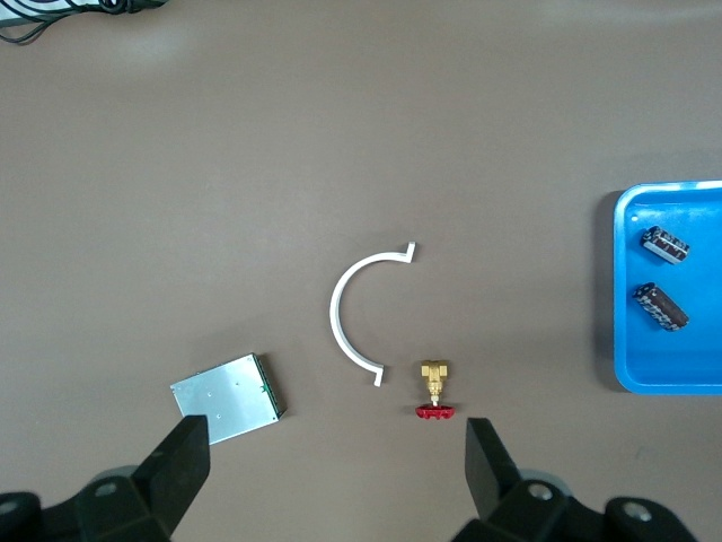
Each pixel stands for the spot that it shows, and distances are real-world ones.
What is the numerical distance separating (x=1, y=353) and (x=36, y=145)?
325 millimetres

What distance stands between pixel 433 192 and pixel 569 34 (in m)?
0.264

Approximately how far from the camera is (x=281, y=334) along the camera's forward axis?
2.046ft

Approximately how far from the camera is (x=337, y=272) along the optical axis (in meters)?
0.610

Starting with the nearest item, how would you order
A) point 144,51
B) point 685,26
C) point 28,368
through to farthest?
point 685,26
point 144,51
point 28,368

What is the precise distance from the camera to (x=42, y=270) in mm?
656

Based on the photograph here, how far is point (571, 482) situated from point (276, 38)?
28.74 inches

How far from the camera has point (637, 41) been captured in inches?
21.67

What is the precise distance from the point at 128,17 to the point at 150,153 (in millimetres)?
195

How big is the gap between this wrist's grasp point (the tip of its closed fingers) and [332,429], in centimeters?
48.7

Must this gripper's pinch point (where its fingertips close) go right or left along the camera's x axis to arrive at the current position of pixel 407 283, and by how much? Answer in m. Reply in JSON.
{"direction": "right", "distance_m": 0.069}

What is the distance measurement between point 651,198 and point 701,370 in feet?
0.764

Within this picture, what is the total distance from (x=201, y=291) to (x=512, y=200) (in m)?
0.453

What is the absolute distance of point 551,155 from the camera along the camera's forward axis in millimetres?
569

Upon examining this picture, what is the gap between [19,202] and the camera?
654mm

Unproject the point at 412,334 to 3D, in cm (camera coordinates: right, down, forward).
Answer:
(6.6, 8.1, 60.3)

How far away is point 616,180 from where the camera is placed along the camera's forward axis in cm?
56.2

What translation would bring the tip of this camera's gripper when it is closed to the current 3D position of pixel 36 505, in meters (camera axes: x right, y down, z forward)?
(-0.066, -0.009, -0.063)

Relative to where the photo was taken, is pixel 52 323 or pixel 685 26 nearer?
pixel 685 26

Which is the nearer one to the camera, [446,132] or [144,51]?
[446,132]

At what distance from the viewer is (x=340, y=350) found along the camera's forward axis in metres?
0.616

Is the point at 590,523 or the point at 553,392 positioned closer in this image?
the point at 590,523

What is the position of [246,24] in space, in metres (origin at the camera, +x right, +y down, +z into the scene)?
(-0.164, -0.350, 0.604)

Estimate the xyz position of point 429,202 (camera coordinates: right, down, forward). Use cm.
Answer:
(8.7, -9.9, 59.0)

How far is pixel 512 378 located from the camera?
0.591 metres

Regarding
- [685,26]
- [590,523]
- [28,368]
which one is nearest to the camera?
[590,523]

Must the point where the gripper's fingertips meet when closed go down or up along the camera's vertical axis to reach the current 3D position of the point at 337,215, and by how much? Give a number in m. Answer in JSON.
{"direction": "up", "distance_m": 0.146}
